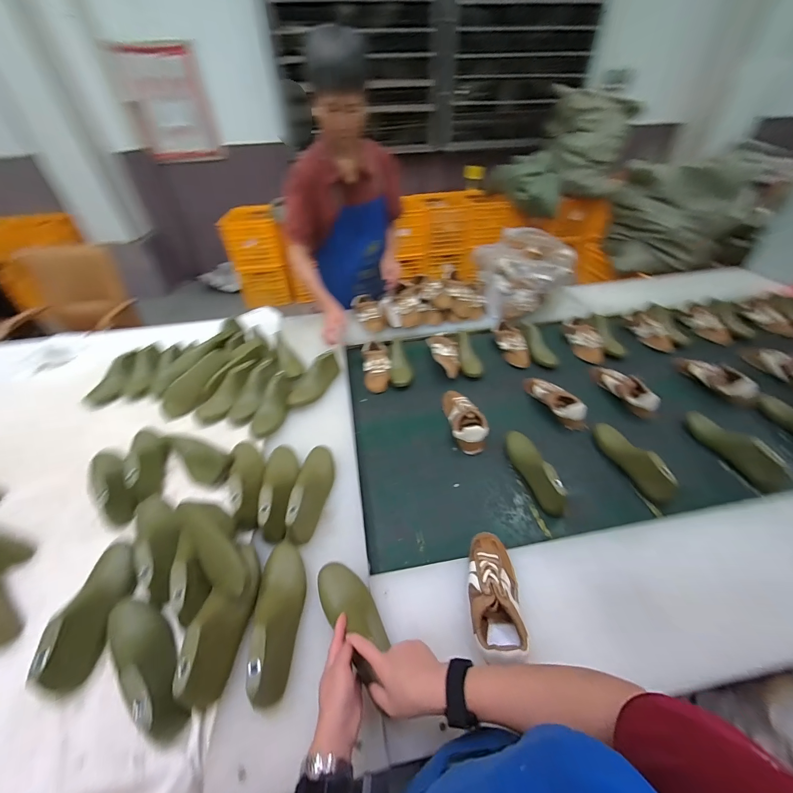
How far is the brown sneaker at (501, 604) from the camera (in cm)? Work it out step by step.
Edges: (480, 533), (506, 660)
True size parallel to the image plane ≈ 22.2 cm
Size in the image = √((506 - 480)² + (660 - 533)²) = 130 px
Focal length ≈ 340 px
Depth = focal length · true size / size in the image = 340 · 22.2 / 130 = 58.1 cm
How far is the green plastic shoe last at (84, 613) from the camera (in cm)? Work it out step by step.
Edges: (125, 542), (47, 692)
True size parallel to the image plane ≈ 28.7 cm
Size in the image = √((125 - 47)² + (692 - 542)²) = 169 px
Depth = focal length · true size / size in the image = 340 · 28.7 / 169 = 57.7 cm
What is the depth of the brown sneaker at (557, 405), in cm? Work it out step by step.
Edges: (525, 379), (585, 424)
True size parallel to the image plane ≈ 22.2 cm
Size in the image = √((585 - 525)² + (424 - 379)²) = 75 px
Depth = focal length · true size / size in the image = 340 · 22.2 / 75 = 100.6 cm
